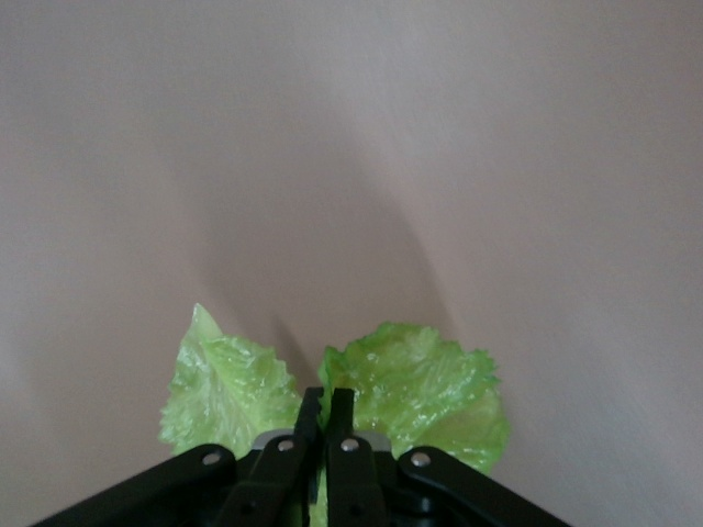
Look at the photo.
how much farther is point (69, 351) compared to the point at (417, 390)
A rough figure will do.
15 centimetres
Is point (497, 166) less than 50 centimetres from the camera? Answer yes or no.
yes
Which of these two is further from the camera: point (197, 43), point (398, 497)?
point (197, 43)
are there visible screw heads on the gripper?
Yes, several.
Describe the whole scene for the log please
A black two-finger gripper comes in from the bottom edge, with bright green, ruffled leaf showing on both sides of its fingertips. Behind it is a plain beige-grey surface with soft shadows and nothing else on it.
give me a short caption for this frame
Gripper over leafy greens
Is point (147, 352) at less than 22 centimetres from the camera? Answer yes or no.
no
